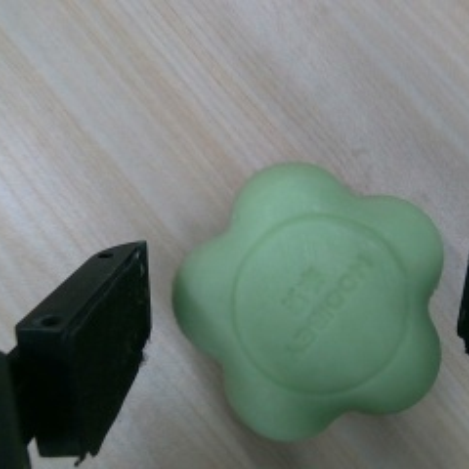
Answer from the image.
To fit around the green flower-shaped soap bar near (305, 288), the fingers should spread 5.7cm.
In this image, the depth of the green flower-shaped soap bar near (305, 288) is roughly 9.1cm.
